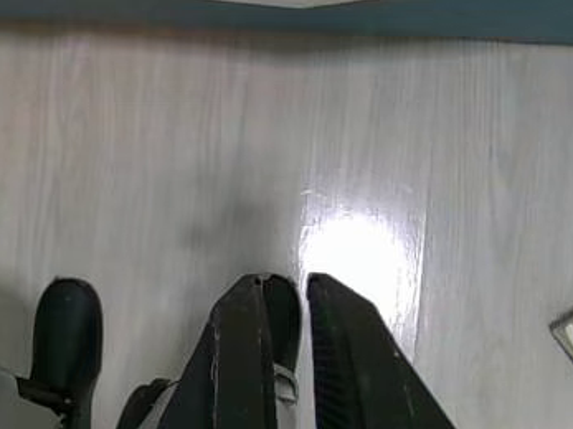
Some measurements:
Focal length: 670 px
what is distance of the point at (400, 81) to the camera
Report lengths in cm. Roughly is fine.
around 69 cm

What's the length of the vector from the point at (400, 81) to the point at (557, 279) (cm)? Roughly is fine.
around 24 cm

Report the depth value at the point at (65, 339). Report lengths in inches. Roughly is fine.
around 26 in

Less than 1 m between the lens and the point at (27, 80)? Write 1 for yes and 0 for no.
1

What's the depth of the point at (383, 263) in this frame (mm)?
around 682 mm

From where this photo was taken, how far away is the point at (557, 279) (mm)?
around 679 mm

